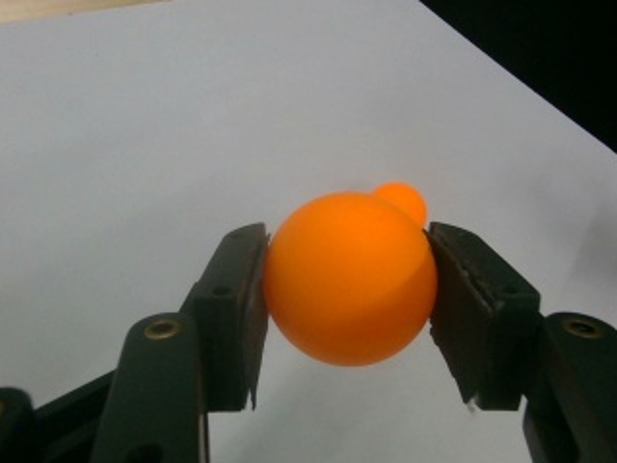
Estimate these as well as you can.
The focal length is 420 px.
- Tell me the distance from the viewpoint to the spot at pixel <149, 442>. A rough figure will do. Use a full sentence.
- Along the camera's viewing axis, the spot at pixel <149, 442> is 5 centimetres out.
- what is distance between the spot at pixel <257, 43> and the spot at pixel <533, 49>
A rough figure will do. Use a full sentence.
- The Euclidean distance from the spot at pixel <257, 43> to the spot at pixel <533, 49> measures 65 centimetres.
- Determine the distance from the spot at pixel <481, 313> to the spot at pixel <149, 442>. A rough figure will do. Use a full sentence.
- The distance separating the spot at pixel <481, 313> and the spot at pixel <149, 442> is roughly 5 centimetres.
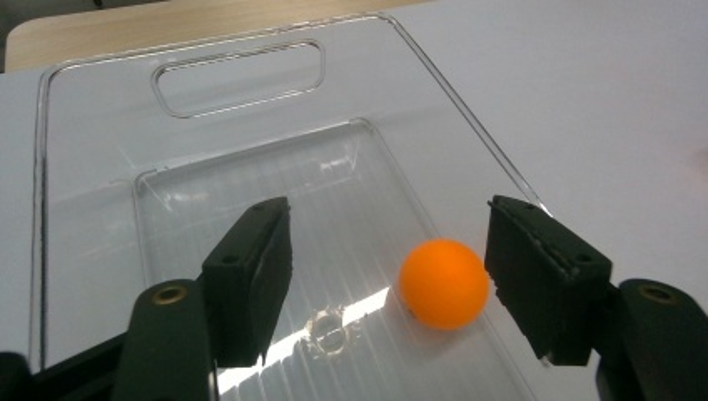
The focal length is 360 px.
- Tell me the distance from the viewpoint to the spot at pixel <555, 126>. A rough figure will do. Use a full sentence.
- Along the camera's viewing axis, the spot at pixel <555, 126> is 26 centimetres out.
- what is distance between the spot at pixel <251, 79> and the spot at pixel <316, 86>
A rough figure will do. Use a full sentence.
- The Euclidean distance from the spot at pixel <251, 79> to the spot at pixel <316, 86> measures 7 centimetres.
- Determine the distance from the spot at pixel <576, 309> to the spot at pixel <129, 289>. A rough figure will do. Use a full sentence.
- The distance separating the spot at pixel <576, 309> and the spot at pixel <129, 289> is roughly 19 centimetres.
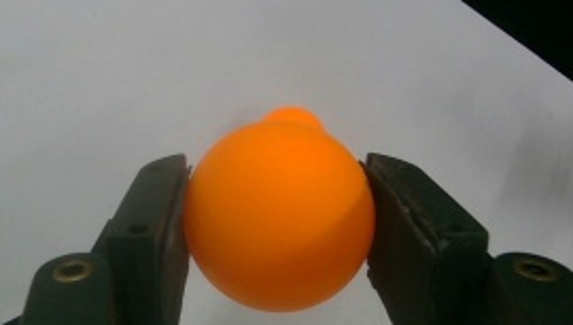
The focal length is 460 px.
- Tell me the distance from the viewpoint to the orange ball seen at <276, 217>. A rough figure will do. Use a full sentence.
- Along the camera's viewing axis, the orange ball seen at <276, 217> is 7 centimetres out.
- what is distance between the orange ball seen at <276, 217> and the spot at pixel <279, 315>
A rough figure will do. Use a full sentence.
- The Euclidean distance from the orange ball seen at <276, 217> to the spot at pixel <279, 315> measures 15 centimetres.
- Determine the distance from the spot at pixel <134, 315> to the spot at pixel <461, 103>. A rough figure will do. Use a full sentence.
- The distance separating the spot at pixel <134, 315> and the spot at pixel <461, 103> is roughly 36 centimetres.
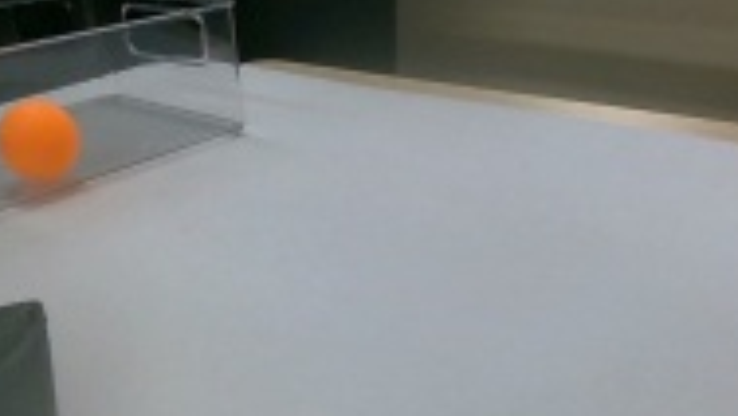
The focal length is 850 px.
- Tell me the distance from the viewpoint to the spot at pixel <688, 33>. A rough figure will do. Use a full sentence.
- Along the camera's viewing axis, the spot at pixel <688, 33> is 156 centimetres out.
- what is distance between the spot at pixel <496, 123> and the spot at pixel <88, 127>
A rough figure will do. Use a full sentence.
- The Euclidean distance from the spot at pixel <496, 123> to the spot at pixel <88, 127> measures 22 centimetres.
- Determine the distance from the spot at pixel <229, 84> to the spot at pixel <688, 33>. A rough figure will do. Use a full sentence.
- The distance separating the spot at pixel <229, 84> and the spot at pixel <688, 33> is roughly 128 centimetres.
